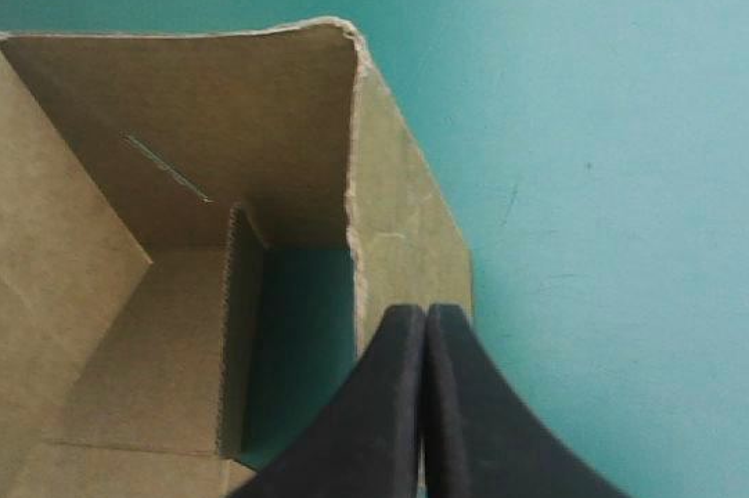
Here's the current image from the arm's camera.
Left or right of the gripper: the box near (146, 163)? left
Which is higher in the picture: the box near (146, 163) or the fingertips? the box near (146, 163)
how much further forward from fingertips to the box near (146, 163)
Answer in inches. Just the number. 6.1
